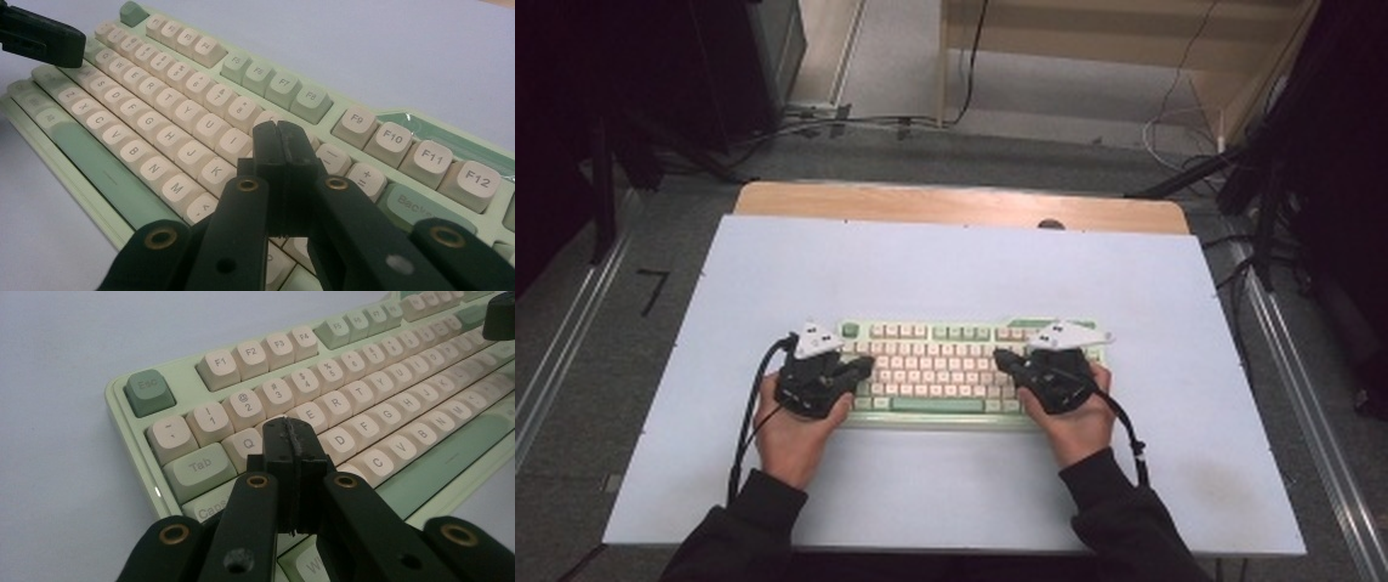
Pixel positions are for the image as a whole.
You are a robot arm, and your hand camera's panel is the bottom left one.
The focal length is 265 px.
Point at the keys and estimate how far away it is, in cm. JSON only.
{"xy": [316, 413], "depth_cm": 13.7}
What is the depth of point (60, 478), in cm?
13.1
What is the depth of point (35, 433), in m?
0.141
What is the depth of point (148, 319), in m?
0.203
